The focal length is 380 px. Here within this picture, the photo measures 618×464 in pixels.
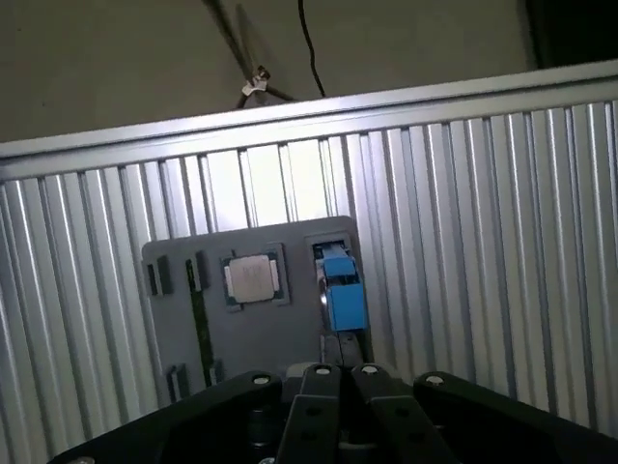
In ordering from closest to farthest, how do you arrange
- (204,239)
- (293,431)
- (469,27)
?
(293,431), (204,239), (469,27)

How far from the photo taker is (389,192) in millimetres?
372

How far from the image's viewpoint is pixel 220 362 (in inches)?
14.72

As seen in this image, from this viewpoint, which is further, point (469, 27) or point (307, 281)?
point (469, 27)

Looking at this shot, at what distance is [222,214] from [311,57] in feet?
2.940

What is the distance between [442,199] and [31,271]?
413mm

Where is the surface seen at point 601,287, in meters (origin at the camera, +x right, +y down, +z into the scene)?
(0.294, 0.052, 0.381)

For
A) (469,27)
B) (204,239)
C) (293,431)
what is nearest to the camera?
(293,431)

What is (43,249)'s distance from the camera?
1.229ft

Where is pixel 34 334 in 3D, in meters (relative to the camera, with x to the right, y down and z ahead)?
(-0.279, 0.099, 0.381)

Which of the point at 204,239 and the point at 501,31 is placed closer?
the point at 204,239

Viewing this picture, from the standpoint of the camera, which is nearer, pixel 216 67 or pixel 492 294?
pixel 492 294

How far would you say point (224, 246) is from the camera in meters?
0.363

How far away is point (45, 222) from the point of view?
0.373 m

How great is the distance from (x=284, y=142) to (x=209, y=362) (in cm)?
22.2

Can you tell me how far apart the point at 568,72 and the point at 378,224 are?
23.6 cm

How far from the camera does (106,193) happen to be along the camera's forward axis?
37.1 cm

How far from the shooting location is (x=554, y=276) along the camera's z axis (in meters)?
0.377

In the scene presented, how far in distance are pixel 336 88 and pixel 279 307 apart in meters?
0.915

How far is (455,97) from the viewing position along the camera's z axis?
0.367 metres

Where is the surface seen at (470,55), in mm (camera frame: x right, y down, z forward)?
(478, -537, 1124)

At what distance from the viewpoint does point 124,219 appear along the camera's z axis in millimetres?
372

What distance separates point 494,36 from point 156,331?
1.234 m
